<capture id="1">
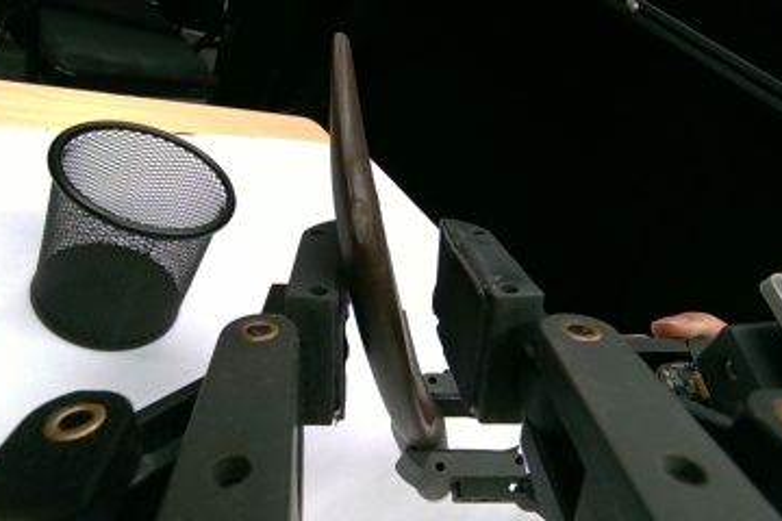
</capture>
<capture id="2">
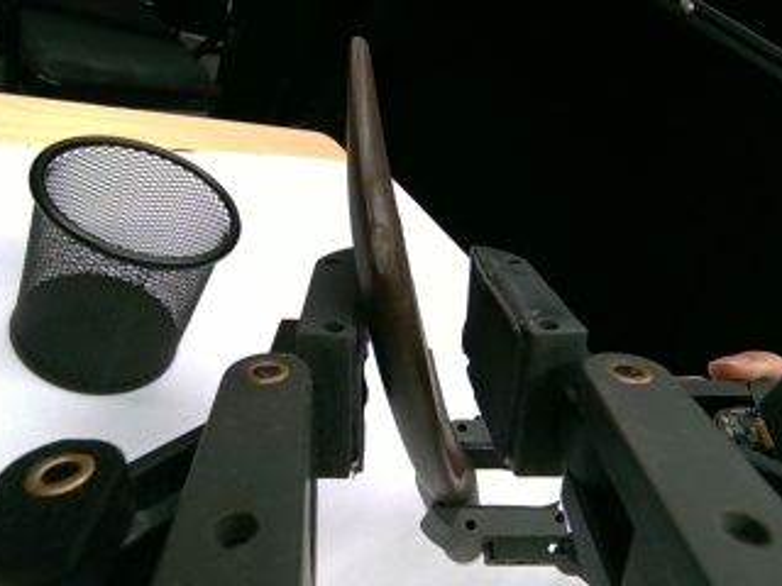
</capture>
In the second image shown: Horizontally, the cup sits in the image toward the left.
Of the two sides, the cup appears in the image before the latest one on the left.
